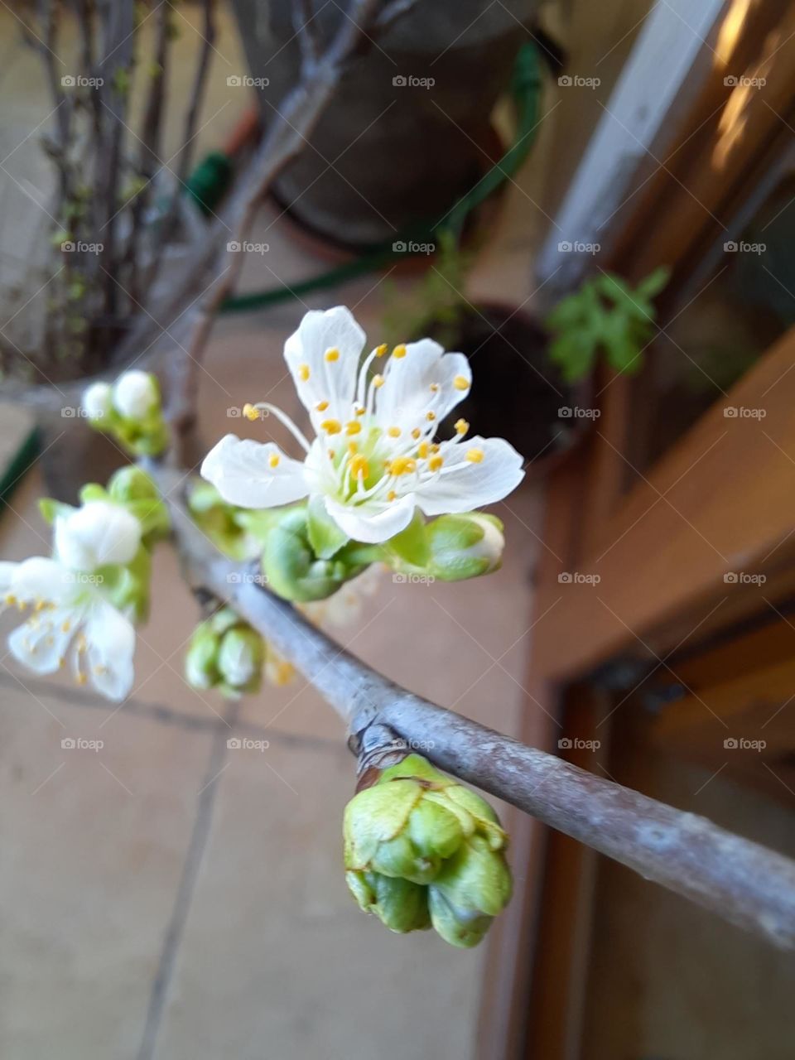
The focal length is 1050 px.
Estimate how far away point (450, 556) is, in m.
0.080
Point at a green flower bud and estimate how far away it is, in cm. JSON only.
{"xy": [425, 852], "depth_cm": 6.3}
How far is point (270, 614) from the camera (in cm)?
9.2
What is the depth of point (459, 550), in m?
0.079
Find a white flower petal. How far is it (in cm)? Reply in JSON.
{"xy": [321, 369], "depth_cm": 8.5}
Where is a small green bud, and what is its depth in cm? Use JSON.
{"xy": [302, 561], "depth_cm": 8.3}
